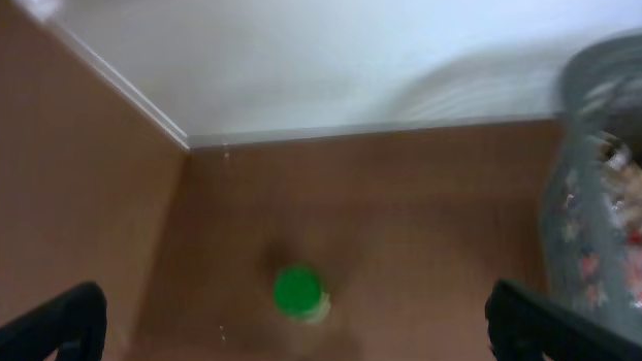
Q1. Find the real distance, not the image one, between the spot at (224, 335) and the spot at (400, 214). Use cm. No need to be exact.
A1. 36

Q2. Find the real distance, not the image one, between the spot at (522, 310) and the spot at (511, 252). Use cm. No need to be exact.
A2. 48

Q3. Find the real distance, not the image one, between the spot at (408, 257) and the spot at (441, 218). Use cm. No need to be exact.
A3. 8

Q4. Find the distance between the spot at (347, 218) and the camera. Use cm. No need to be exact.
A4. 59

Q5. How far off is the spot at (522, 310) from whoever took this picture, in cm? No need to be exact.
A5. 8

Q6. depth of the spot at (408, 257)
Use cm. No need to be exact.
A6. 53

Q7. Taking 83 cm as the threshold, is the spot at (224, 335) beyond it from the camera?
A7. No.

